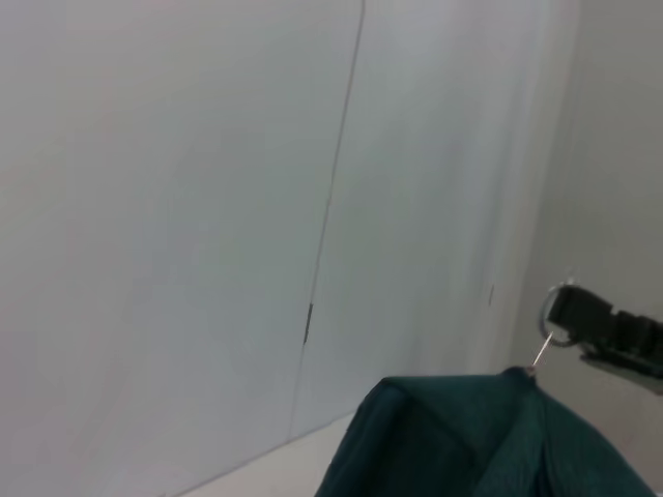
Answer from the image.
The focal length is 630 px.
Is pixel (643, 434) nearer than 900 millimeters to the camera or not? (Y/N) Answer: N
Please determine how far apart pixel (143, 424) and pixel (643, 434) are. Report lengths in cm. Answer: roughly 142.6 centimeters
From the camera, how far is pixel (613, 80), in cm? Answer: roughly 153.9 centimeters
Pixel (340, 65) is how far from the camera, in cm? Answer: roughly 59.4 centimeters
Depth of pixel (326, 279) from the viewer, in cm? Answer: roughly 65.8 centimeters
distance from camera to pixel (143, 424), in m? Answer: roughly 0.459 meters
